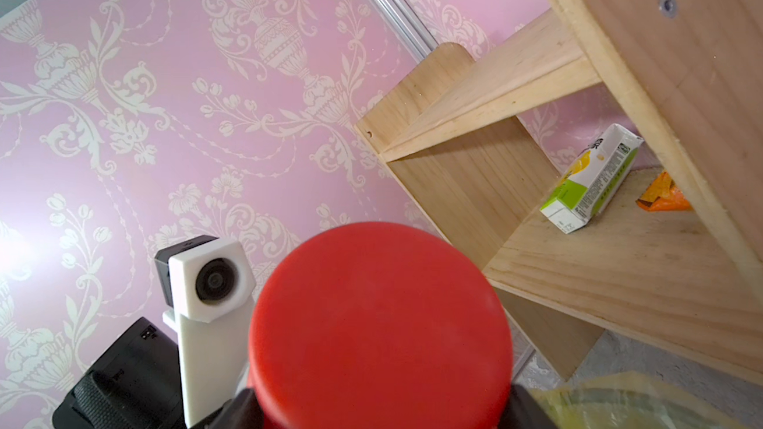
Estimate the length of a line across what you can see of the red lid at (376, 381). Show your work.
True size ≈ 5.3 cm
Edges: (250, 381), (511, 381)
Size in pixels = 511 − 250 = 261 px
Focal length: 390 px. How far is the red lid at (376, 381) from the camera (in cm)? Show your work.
Depth = focal length × true size / size in pixels = 390 × 5.3 / 261 = 7.9 cm
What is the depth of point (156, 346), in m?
0.244
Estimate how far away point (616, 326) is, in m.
0.337
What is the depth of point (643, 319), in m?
0.321
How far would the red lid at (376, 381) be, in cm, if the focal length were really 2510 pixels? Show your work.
Depth = focal length × true size / size in pixels = 2510 × 5.3 / 261 = 51.0 cm
